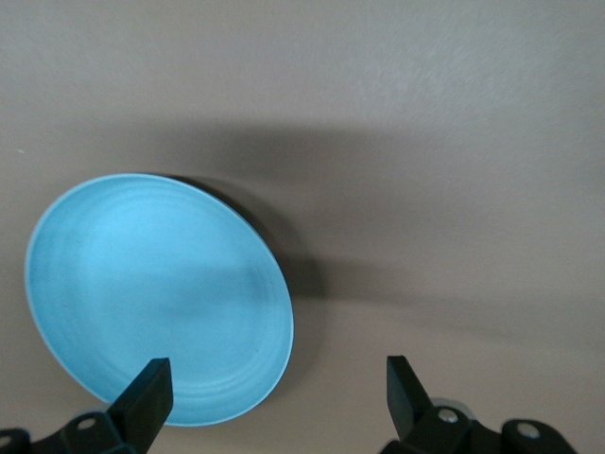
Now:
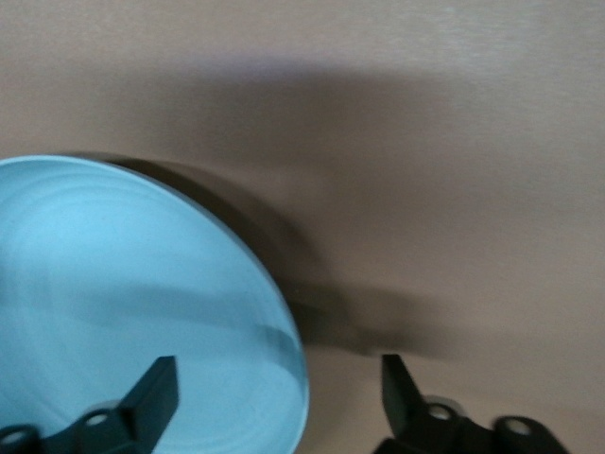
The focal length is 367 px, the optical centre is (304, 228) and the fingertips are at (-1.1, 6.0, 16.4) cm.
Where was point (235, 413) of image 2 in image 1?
[243, 355]
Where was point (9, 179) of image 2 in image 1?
[94, 191]
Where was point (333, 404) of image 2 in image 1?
[315, 342]
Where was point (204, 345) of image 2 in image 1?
[223, 306]
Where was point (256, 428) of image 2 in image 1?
[258, 365]
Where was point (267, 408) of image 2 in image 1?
[267, 348]
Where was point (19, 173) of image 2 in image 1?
[102, 187]
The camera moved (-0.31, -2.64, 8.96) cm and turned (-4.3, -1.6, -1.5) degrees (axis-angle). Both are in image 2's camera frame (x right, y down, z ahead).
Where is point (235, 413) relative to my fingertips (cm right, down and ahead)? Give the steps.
Match in image 1: (243, 355)
Lens distortion: small
Corrected for the turn = (243, 355) rotated by (4.3, 1.6, 1.5) degrees = (252, 323)
Shift in y = 323 - 413 = -90 px
Pixels from centre = 323 - 228 = 95 px
Depth = (focal length × move down - pixels from centre × move ahead) / shift = (367 × (-2.64) - 95 × 8.96) / (-90) = (-968.88 - 851.2) / (-90) = -1820.08 / (-90) = 20.2 cm
Right of the camera = (x - centre x) × depth / focal length = (235 - 304) × 20.2 / 367 = -3.8 cm
Down from the camera = (y - centre y) × depth / focal length = (413 - 228) × 20.2 / 367 = 10.2 cm
Offset = (right, down, depth) - fingertips = (-3.8, 10.2, 20.2) - (-1.1, 6.0, 16.4) = (-2.7, 4.2, 3.8) cm
Between the fingers? no
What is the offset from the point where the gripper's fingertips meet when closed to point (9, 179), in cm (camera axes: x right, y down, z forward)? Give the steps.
Match in image 1: (94, 191)
Lens distortion: small
Corrected for the turn = (94, 191) rotated by (4.3, 1.6, 1.5) degrees = (107, 158)
Shift in x = 107 - 9 = 98 px
Pixels from centre = 107 - 304 = -197 px
Depth = (focal length × move right - pixels from centre × move ahead) / shift = (367 × (-0.31) - (-197) × 8.96) / 98 = (-113.77 - (-1765.12)) / 98 = 1651.35 / 98 = 16.9 cm
Right of the camera ≈ -13.8 cm
Down from the camera ≈ -2.3 cm
Offset = (right, down, depth) - fingertips = (-13.8, -2.3, 16.9) - (-1.1, 6.0, 16.4) = (-12.7, -8.3, 0.5) cm
Between the fingers? no
